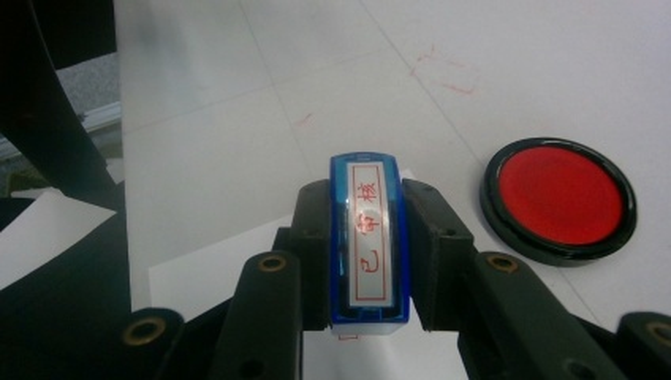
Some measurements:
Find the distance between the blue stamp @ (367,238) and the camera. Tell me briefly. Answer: About 3.3 inches from the camera.
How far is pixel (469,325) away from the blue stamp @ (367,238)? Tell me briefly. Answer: 1.1 inches or so.
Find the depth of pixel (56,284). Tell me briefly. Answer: Close to 7.7 inches.
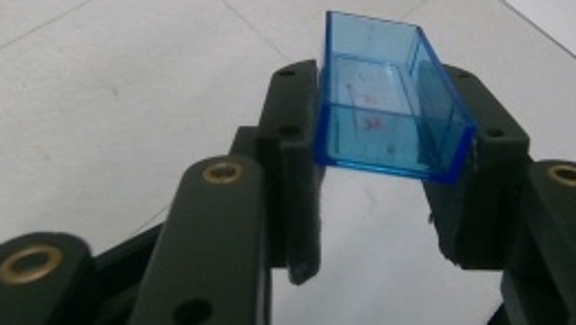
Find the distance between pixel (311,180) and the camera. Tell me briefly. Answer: About 3.3 inches from the camera.
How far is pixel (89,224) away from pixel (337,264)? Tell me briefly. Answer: 3.4 inches or so.
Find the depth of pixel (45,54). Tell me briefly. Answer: Close to 7.7 inches.
